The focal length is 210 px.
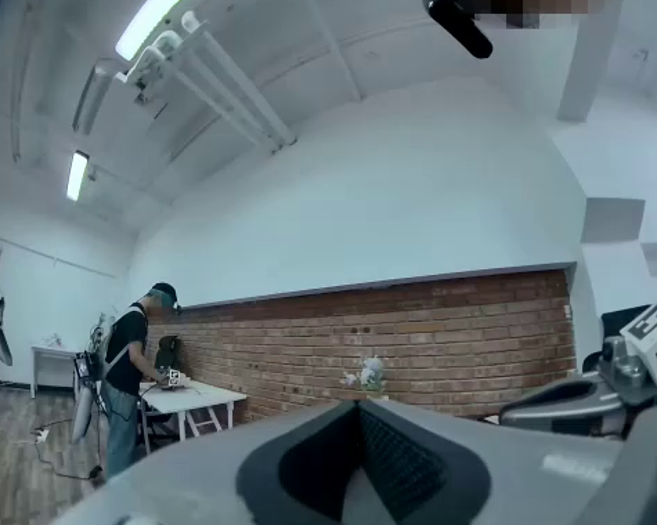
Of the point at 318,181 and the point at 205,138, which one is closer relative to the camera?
the point at 318,181

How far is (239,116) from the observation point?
1.47m

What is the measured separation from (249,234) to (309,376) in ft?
3.49

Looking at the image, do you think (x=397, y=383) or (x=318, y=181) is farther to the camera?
(x=318, y=181)

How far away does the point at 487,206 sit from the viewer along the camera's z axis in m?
0.79

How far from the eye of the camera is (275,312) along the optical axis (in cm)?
131.9

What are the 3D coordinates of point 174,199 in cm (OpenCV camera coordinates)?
(-223.1, -96.3, 270.7)

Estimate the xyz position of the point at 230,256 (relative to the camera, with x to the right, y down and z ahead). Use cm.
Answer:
(-74.8, -5.9, 153.9)

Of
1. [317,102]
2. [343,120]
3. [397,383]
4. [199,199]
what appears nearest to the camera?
[397,383]

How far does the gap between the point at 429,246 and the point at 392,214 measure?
0.25m

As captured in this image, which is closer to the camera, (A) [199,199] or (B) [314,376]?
(B) [314,376]

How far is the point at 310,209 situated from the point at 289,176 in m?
0.43

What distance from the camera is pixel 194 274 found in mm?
1742

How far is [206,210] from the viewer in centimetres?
201.2

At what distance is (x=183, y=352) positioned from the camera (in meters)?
1.70

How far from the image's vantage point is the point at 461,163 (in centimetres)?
91.0

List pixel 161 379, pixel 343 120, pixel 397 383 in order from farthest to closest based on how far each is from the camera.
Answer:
pixel 343 120 → pixel 161 379 → pixel 397 383

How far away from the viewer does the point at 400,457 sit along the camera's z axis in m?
0.06

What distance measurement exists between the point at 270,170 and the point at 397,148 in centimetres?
103.3

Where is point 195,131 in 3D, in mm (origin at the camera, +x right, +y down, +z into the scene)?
(-1391, -1392, 1876)

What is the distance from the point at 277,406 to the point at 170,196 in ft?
10.16

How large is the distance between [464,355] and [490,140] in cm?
112.7

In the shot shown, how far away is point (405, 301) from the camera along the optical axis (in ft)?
3.17
